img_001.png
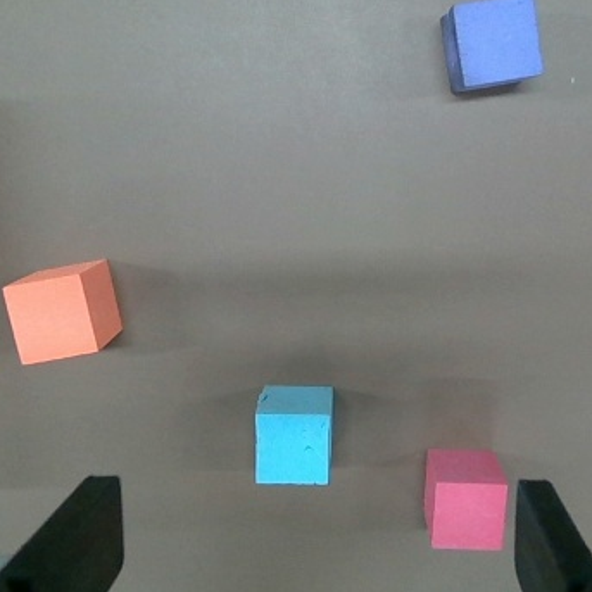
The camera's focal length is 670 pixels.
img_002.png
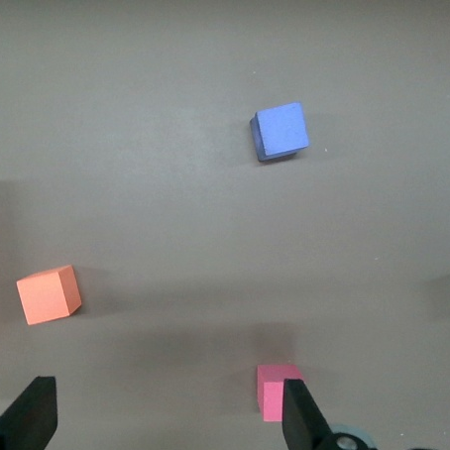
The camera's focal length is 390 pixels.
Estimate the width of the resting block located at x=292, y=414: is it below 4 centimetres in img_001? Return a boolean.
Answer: false
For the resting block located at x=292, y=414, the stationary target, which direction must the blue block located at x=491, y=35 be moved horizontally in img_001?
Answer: left
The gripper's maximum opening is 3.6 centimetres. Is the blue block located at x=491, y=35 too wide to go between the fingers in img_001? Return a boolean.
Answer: true
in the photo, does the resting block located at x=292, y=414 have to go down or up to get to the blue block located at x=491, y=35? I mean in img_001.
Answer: up
